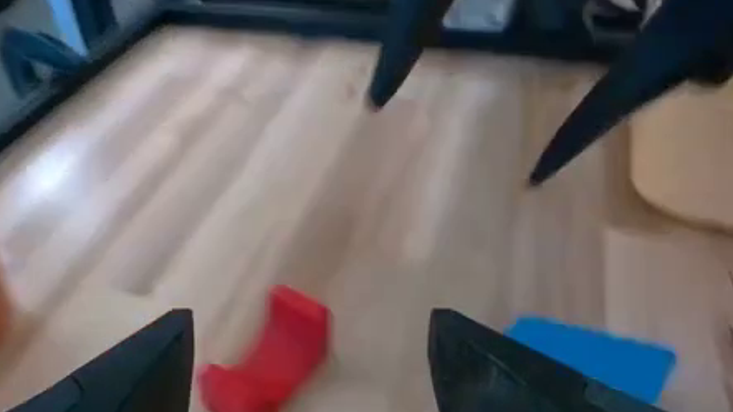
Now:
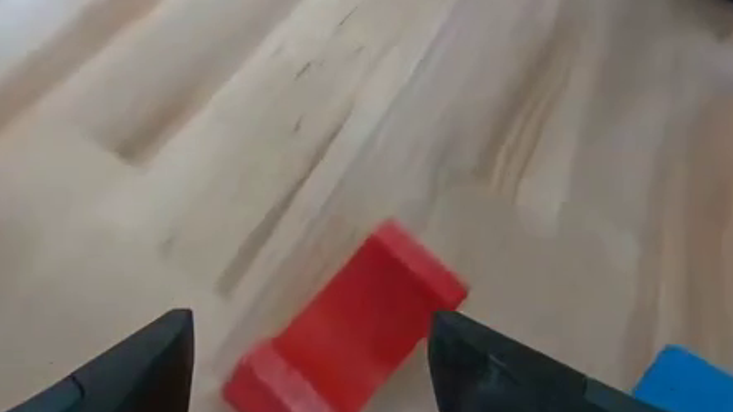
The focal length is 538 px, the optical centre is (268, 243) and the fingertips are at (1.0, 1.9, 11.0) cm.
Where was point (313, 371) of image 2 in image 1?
[256, 381]
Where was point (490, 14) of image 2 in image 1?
[376, 134]
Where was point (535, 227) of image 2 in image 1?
[413, 264]
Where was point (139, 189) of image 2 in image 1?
[149, 307]
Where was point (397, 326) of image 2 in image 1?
[297, 343]
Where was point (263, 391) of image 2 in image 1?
[227, 397]
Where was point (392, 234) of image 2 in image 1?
[287, 293]
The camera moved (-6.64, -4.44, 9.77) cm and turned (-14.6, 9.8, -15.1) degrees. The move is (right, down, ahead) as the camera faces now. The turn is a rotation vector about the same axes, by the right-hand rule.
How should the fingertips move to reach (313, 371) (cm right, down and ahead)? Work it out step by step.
In image 1: (256, 381)
Lens distortion: small
Without the rotation = (256, 381) rotated by (14.6, -9.8, 15.1) degrees = (147, 224)
Parallax in x = 147 - 313 = -166 px
Pixels from centre = 147 - 268 = -121 px
Depth = (focal length × move right - pixels from centre × move ahead) / parallax = (538 × (-6.64) - (-121) × 9.77) / (-166) = (-3572.32 - (-1182.17)) / (-166) = -2390.15 / (-166) = 14.4 cm
Right of the camera = (x - centre x) × depth / focal length = (313 - 268) × 14.4 / 538 = 1.2 cm
Down from the camera = (y - centre y) × depth / focal length = (371 - 243) × 14.4 / 538 = 3.4 cm
From the fingertips = (right, down, depth) - fingertips = (1.2, 3.4, 14.4) - (1.0, 1.9, 11.0) = (0.2, 1.5, 3.4) cm
Would the fingertips close on that exact spot? no
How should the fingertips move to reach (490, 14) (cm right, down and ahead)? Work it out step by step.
In image 1: (376, 134)
Lens distortion: small
Without the rotation = (376, 134) rotated by (14.6, -9.8, 15.1) degrees = (333, 9)
Parallax in x = 333 - 490 = -157 px
Pixels from centre = 333 - 268 = 65 px
Depth = (focal length × move right - pixels from centre × move ahead) / parallax = (538 × (-6.64) - 65 × 9.77) / (-157) = (-3572.32 - 635.05) / (-157) = -4207.37 / (-157) = 26.8 cm
Right of the camera ≈ 11.2 cm
Down from the camera ≈ -11.5 cm
From the fingertips = (right, down, depth) - fingertips = (11.2, -11.5, 26.8) - (1.0, 1.9, 11.0) = (10.2, -13.4, 15.8) cm
Would the fingertips close on that exact spot? no
